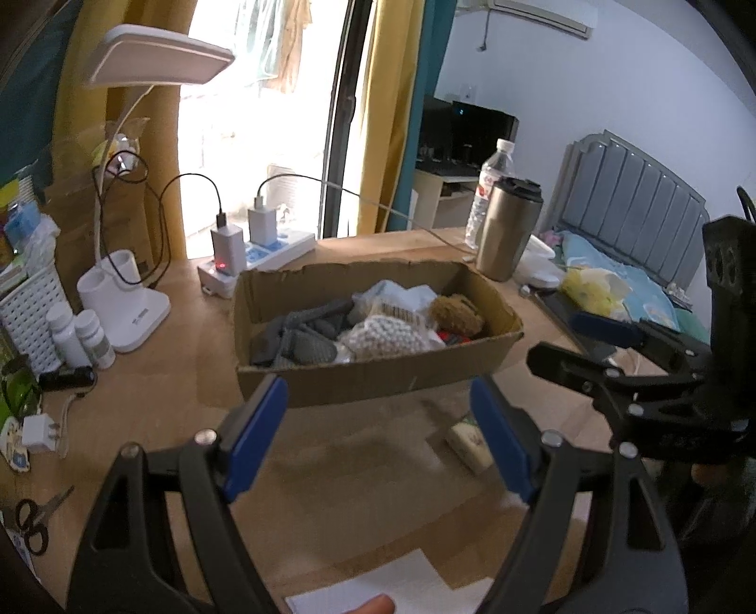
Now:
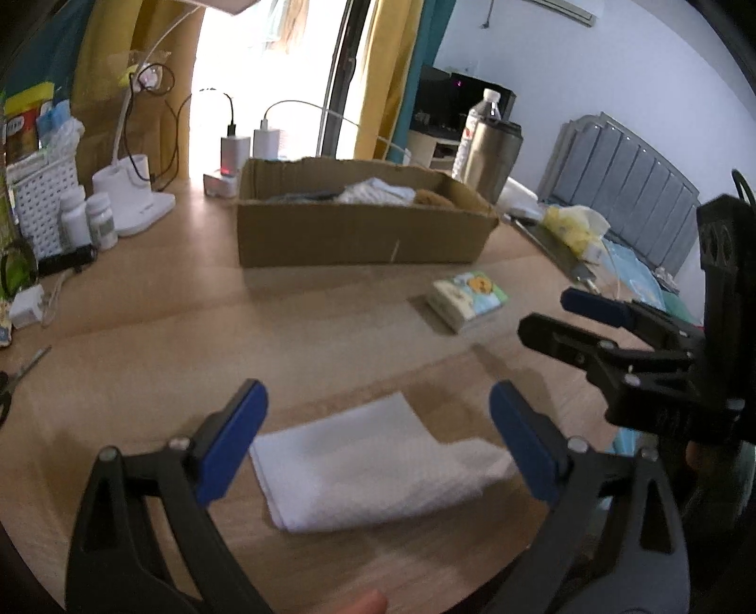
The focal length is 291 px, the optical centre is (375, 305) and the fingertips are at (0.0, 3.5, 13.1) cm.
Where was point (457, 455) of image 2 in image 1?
[469, 597]
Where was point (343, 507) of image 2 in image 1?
out of view
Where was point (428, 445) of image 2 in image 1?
[443, 593]
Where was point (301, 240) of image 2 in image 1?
[311, 391]
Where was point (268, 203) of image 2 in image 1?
[269, 360]
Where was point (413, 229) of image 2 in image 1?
[431, 366]
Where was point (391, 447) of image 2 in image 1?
[410, 599]
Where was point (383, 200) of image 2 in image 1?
[398, 341]
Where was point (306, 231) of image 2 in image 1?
[315, 385]
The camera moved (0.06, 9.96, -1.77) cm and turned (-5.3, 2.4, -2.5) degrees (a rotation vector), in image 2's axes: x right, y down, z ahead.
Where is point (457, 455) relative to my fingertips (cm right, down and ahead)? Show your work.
Match in image 1: (469, 597)
Lens distortion: too large to triangulate
Depth by eye ≈ 14.2 cm
Right of the camera ≈ 4.6 cm
Down from the camera ≈ 8.4 cm
Offset = (right, down, depth) − fingertips = (4.6, 8.4, 14.2) − (0.0, 3.5, 13.1) = (4.6, 4.9, 1.1) cm
Would the fingertips close on that exact spot? no
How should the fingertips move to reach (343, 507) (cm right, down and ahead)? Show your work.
Match in image 1: out of view, so can't triangulate
Depth by eye ≈ 11.4 cm
Right of the camera ≈ -1.5 cm
Down from the camera ≈ 9.7 cm
Offset = (right, down, depth) − fingertips = (-1.5, 9.7, 11.4) − (0.0, 3.5, 13.1) = (-1.5, 6.2, -1.7) cm
Would the fingertips close on that exact spot? no
